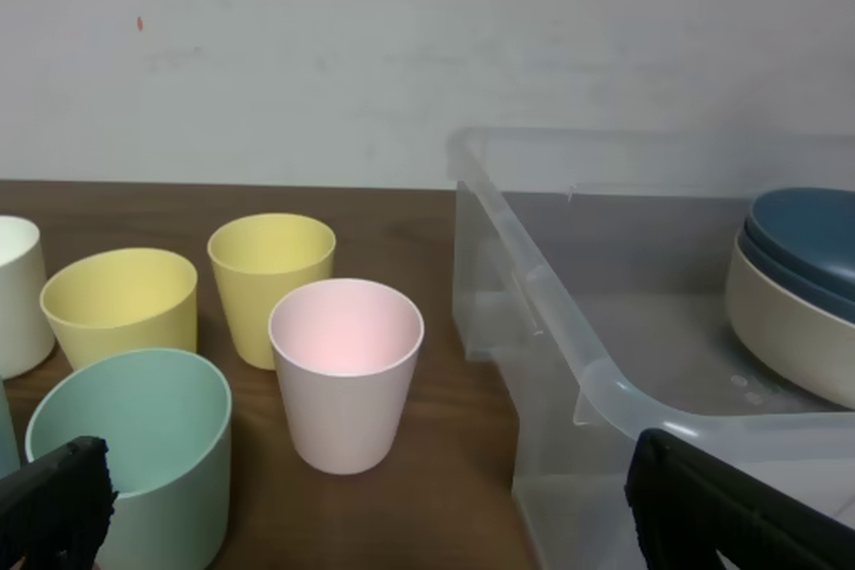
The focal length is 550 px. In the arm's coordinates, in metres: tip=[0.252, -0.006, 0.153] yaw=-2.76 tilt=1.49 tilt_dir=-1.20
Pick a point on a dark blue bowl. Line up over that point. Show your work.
Dark blue bowl: at (818, 228)
Spot straight below the gripper: below the image
Gap right in the image ≈ 0.286 m
Gap up in the image ≈ 0.230 m
Image right, in the arm's axes = (cos(yaw), sin(yaw)) = (cos(-2.76), sin(-2.76)) = (-0.928, -0.372)
Image up, in the arm's axes = (-sin(yaw), cos(yaw)) = (0.372, -0.928)
Move = gap right · image right + gap up · image up = 0.286 · (-0.928, -0.372) + 0.230 · (0.372, -0.928) = (-0.180, -0.320) m
Goal = tip + move = (0.252, -0.006) + (-0.180, -0.320) = (0.072, -0.326) m
Length of the move = √((-0.180)² + (-0.320)²) = 0.367 m
Already lined up (within 0.02 m)? 0.367 ≥ 0.02, so no
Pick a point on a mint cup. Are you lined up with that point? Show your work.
Mint cup: at (148, 401)
Spot straight below the gripper: below the image
Gap right in the image ≈ -0.091 m
Gap up in the image ≈ 0.120 m
Image right, in the arm's axes = (cos(yaw), sin(yaw)) = (cos(-2.76), sin(-2.76)) = (-0.928, -0.372)
Image up, in the arm's axes = (-sin(yaw), cos(yaw)) = (0.372, -0.928)
Move = gap right · image right + gap up · image up = -0.091 · (-0.928, -0.372) + 0.120 · (0.372, -0.928) = (0.129, -0.078) m
Goal = tip + move = (0.252, -0.006) + (0.129, -0.078) = (0.381, -0.084) m
Length of the move = √(0.129² + (-0.078)²) = 0.151 m
Lined up (within 0.02 m)? 0.151 ≥ 0.02, so no
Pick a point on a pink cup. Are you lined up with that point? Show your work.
Pink cup: at (346, 321)
Spot straight below the gripper: below the image
Gap right in the image ≈ 0.000 m
Gap up in the image ≈ 0.181 m
Image right, in the arm's axes = (cos(yaw), sin(yaw)) = (cos(-2.76), sin(-2.76)) = (-0.928, -0.372)
Image up, in the arm's axes = (-sin(yaw), cos(yaw)) = (0.372, -0.928)
Move = gap right · image right + gap up · image up = 0.000 · (-0.928, -0.372) + 0.181 · (0.372, -0.928) = (0.067, -0.168) m
Goal = tip + move = (0.252, -0.006) + (0.067, -0.168) = (0.319, -0.174) m
Length of the move = √(0.067² + (-0.168)²) = 0.181 m
Lined up (within 0.02 m)? 0.181 ≥ 0.02, so no
